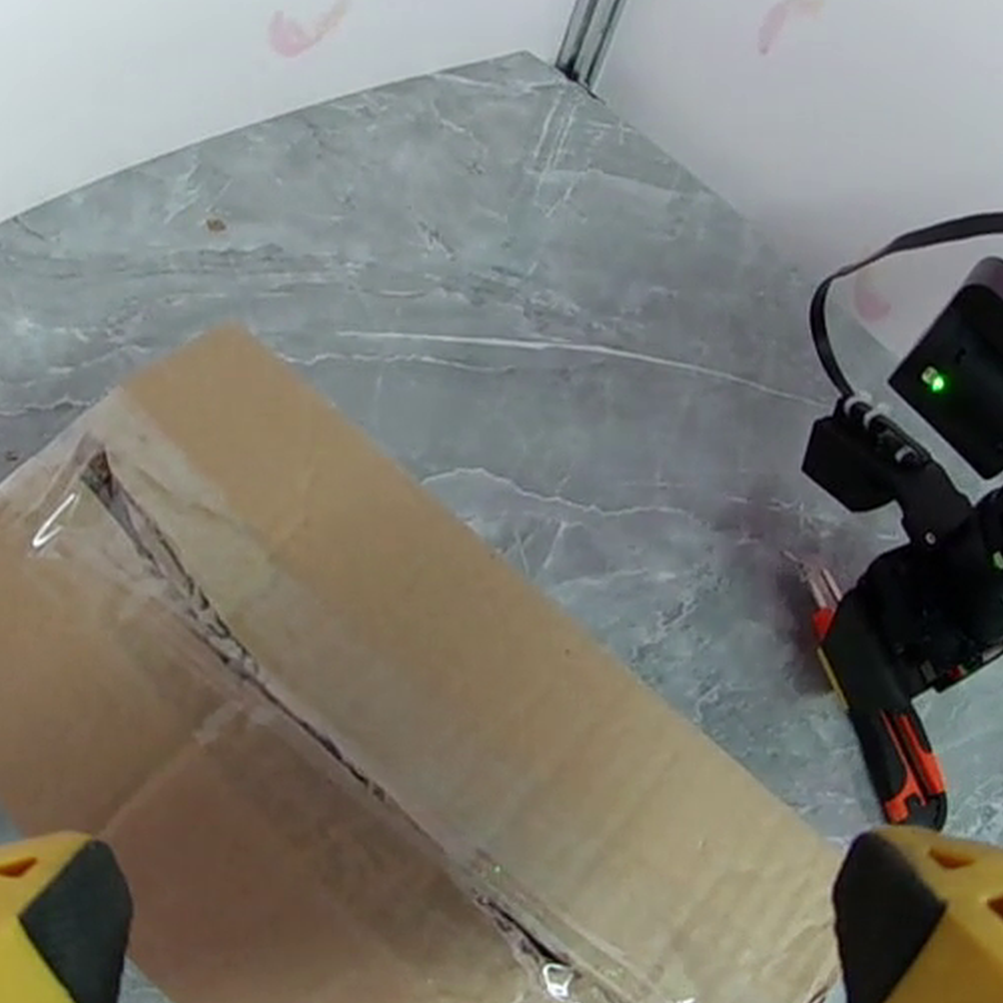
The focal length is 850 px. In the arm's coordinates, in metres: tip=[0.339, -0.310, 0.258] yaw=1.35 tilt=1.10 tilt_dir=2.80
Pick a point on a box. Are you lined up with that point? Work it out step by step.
Box: at (410, 826)
Where the gripper would land, going straight down: (407, 925)
Offset right in the image ≈ 0.000 m
Offset up in the image ≈ 0.021 m
Image right, in the arm's axes = (cos(yaw), sin(yaw)) = (cos(1.35), sin(1.35)) = (0.219, 0.976)
Image up, in the arm's axes = (-sin(yaw), cos(yaw)) = (-0.976, 0.219)
Move = offset right * image right + offset up * image up = 0.000 * (0.219, 0.976) + 0.021 * (-0.976, 0.219) = (-0.020, 0.005) m
Target = tip + move = (0.339, -0.310) + (-0.020, 0.005) = (0.319, -0.305) m
Distance to move = sqrt((-0.020)^2 + 0.005^2) = 0.021 m
Lined up (within 0.02 m)? 0.021 >= 0.02, so no
